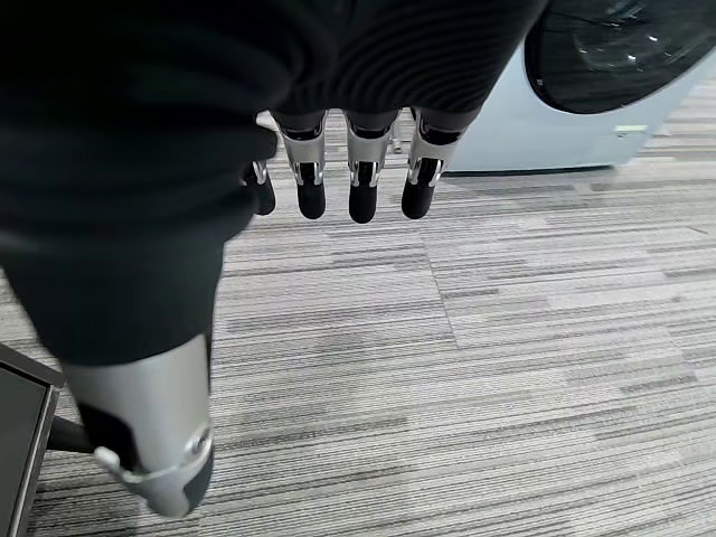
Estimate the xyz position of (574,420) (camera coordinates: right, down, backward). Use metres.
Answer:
(0.399, 0.229, -0.609)

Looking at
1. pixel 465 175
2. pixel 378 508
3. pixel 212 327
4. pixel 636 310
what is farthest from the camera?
pixel 465 175

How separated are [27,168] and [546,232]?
3.198ft

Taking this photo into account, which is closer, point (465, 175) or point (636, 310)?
point (636, 310)

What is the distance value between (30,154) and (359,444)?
590mm

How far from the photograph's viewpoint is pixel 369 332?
0.672 m

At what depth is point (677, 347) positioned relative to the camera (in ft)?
2.296

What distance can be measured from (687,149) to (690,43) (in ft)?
1.773

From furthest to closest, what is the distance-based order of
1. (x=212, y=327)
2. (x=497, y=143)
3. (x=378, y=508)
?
(x=497, y=143), (x=378, y=508), (x=212, y=327)

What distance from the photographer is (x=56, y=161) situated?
5.1 cm

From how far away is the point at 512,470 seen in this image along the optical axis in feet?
1.842

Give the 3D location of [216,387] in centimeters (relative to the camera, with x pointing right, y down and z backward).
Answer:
(-21.0, 17.3, -60.5)

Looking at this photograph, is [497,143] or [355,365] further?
[497,143]

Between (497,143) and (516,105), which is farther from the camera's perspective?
(497,143)

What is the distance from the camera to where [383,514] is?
522 mm

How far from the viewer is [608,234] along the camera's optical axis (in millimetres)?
865

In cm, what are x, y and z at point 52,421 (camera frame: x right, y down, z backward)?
(-28.3, 13.3, -35.1)

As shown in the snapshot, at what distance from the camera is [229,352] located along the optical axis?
635mm

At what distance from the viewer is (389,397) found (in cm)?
60.9

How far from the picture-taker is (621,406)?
627mm

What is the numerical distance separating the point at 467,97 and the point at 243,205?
7.4 cm

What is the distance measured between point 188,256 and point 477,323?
27.85 inches

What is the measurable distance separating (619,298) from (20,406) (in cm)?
98.7
